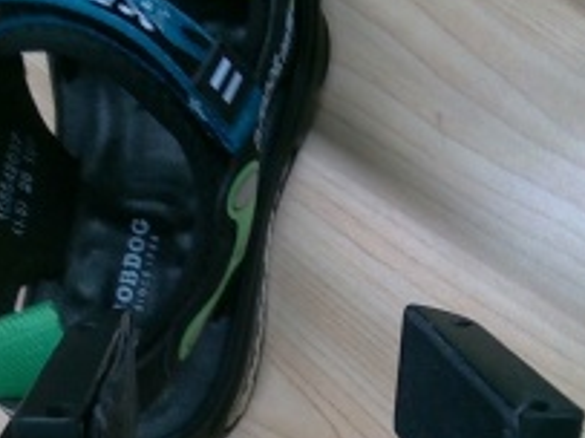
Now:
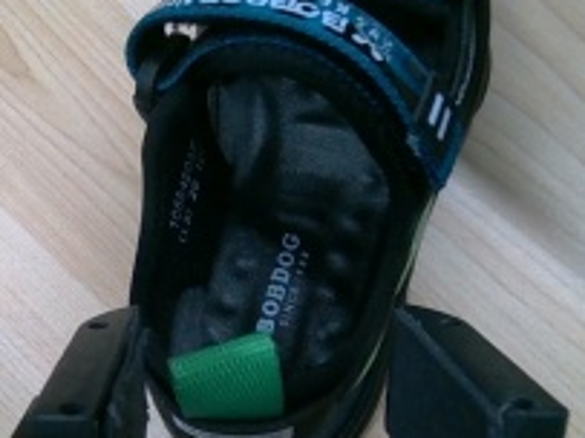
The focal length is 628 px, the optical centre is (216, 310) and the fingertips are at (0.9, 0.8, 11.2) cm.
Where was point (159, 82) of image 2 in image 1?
out of view
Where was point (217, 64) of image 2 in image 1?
out of view
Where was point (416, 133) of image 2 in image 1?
[198, 98]
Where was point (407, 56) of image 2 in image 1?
[188, 24]
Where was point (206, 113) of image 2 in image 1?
[30, 106]
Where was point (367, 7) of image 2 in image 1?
out of view
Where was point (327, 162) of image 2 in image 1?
[170, 146]
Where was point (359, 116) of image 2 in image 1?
[139, 87]
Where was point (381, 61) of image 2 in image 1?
[152, 30]
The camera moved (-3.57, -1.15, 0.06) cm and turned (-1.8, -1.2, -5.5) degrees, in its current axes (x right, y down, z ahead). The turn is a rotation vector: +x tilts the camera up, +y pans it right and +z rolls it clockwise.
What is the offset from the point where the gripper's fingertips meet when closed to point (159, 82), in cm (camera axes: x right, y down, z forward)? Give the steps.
Same point in image 1: out of view, so can't triangulate
Depth by eye ≈ 13.0 cm
Right of the camera = (x − centre x) × depth / focal length = (159 − 216) × 13.0 / 628 = -1.2 cm
Down from the camera = (y − centre y) × depth / focal length = (82 − 310) × 13.0 / 628 = -4.7 cm
Offset = (right, down, depth) − fingertips = (-1.2, -4.7, 13.0) − (0.9, 0.8, 11.2) = (-2.1, -5.5, 1.8) cm
Between the fingers? no
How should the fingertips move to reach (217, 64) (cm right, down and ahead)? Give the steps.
Same point in image 1: out of view, so can't triangulate
Depth by eye ≈ 12.4 cm
Right of the camera = (x − centre x) × depth / focal length = (217 − 216) × 12.4 / 628 = 0.0 cm
Down from the camera = (y − centre y) × depth / focal length = (64 − 310) × 12.4 / 628 = -4.9 cm
Offset = (right, down, depth) − fingertips = (0.0, -4.9, 12.4) − (0.9, 0.8, 11.2) = (-0.9, -5.7, 1.2) cm
Between the fingers? no
